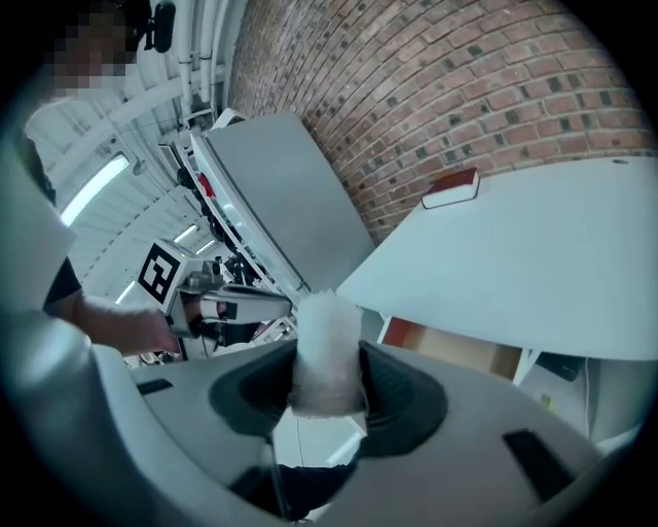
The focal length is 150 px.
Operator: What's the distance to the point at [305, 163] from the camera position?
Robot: Approx. 0.699m
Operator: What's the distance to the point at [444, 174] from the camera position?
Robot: Approx. 0.481m
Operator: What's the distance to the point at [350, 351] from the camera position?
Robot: Approx. 0.088m
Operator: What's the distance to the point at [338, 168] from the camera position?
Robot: Approx. 0.828m
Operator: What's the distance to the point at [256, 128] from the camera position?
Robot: Approx. 0.556m
